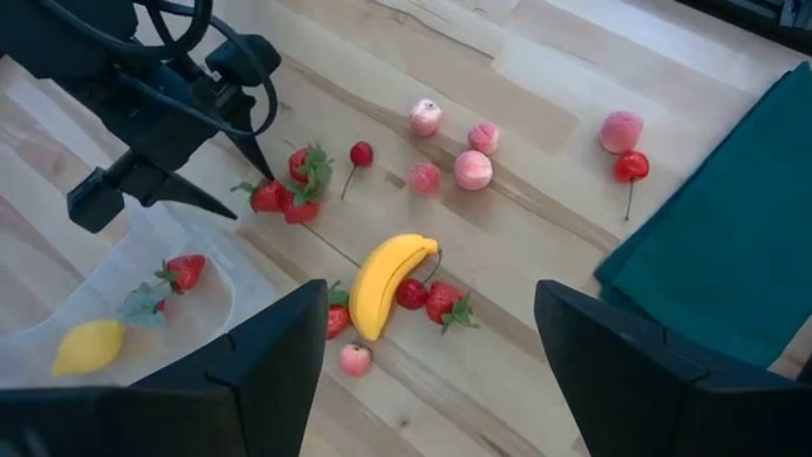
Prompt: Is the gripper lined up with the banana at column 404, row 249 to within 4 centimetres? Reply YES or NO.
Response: NO

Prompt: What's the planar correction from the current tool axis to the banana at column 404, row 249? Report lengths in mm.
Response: 12 left, then 79 down

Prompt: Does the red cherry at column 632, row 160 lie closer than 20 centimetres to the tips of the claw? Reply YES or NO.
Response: NO

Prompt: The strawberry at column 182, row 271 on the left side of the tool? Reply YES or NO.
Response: YES

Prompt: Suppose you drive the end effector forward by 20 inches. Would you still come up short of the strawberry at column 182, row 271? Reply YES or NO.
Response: NO

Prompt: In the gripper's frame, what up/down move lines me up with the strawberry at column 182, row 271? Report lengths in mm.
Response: 118 down

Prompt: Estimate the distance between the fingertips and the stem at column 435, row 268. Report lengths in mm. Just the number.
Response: 247

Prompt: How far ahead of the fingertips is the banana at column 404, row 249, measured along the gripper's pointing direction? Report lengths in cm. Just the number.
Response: 21.2

